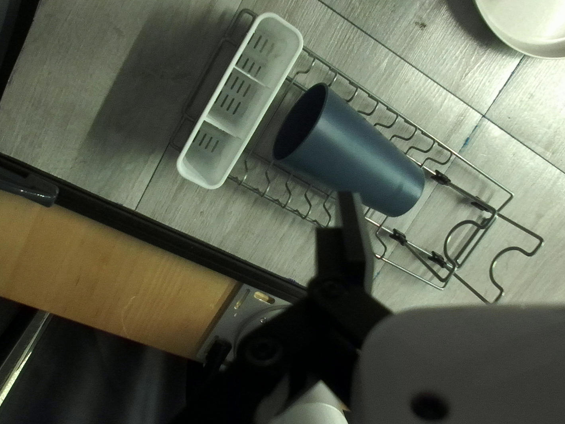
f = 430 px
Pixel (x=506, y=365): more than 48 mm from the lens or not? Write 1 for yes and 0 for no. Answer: 1
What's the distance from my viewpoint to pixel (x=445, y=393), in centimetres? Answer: 6.5 cm.
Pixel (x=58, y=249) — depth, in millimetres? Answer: 493 mm.
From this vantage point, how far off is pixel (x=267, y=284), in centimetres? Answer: 53.7 cm.
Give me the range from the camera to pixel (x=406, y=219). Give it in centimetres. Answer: 53.9 cm.
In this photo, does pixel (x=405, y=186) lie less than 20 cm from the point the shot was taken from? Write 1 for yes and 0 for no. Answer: 0
